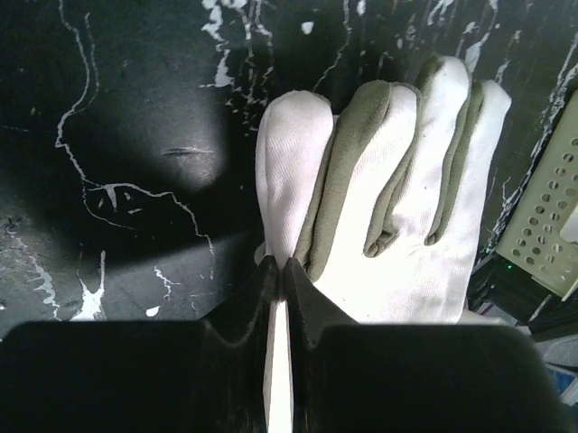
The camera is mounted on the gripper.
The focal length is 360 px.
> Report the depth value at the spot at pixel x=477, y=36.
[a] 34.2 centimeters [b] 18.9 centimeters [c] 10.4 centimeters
[b]
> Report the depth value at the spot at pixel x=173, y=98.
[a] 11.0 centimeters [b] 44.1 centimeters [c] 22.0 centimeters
[a]
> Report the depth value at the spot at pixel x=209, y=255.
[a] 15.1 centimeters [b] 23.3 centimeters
[a]
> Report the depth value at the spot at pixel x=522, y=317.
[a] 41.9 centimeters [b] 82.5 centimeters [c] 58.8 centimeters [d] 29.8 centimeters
[a]
